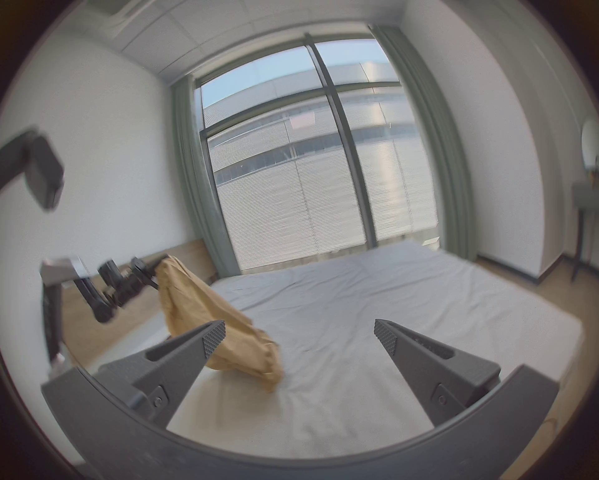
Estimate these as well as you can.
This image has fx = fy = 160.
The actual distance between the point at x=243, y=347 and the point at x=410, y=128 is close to 1.97 m.
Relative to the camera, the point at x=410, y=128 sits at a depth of 1.16 m.
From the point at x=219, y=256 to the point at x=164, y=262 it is 1.32 m.
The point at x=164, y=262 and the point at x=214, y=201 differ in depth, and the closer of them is the point at x=164, y=262.
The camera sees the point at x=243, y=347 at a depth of 0.34 m.
